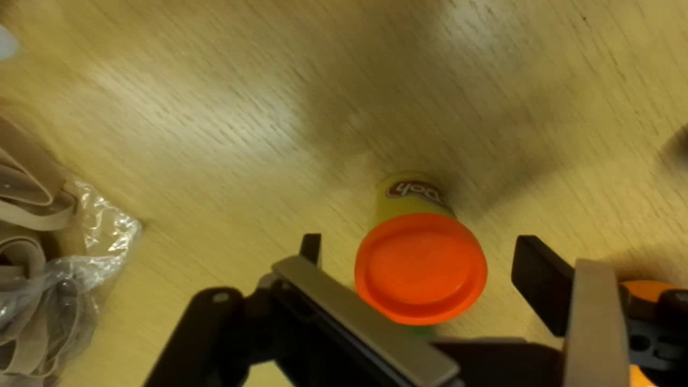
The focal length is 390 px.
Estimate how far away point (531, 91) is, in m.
0.166
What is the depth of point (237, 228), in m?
0.213
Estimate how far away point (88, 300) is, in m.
0.226
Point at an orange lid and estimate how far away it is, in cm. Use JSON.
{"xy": [421, 269], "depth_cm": 15.3}
